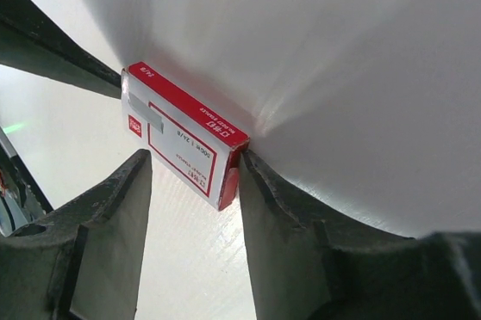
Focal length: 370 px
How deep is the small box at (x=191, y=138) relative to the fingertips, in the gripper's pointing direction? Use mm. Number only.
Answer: 6
